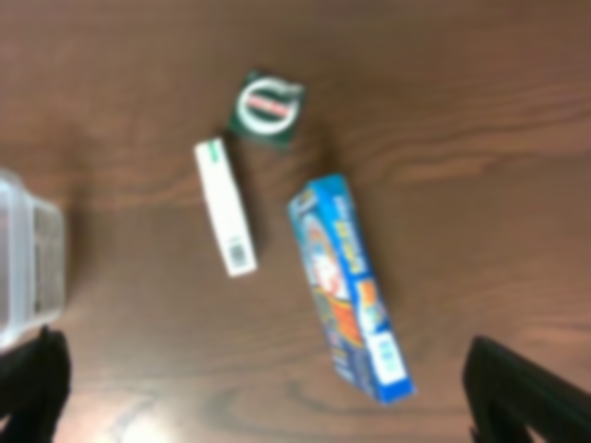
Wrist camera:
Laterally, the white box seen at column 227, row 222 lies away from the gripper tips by 4 centimetres left.
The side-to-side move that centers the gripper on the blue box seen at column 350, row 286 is 6 centimetres right.
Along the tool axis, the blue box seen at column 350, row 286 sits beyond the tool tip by 18 centimetres.
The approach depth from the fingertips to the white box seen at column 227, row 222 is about 24 centimetres.
